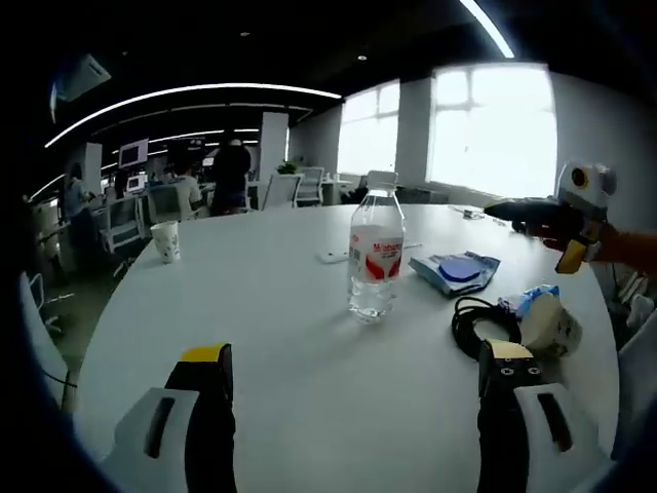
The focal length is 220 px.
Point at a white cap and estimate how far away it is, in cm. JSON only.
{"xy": [377, 179], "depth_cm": 20.8}
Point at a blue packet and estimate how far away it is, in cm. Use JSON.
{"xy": [466, 272], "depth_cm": 38.3}
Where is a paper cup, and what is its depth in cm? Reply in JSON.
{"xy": [165, 231], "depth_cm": 33.8}
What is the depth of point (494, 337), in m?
0.22
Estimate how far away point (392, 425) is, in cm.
13.1
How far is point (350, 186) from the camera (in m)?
3.31
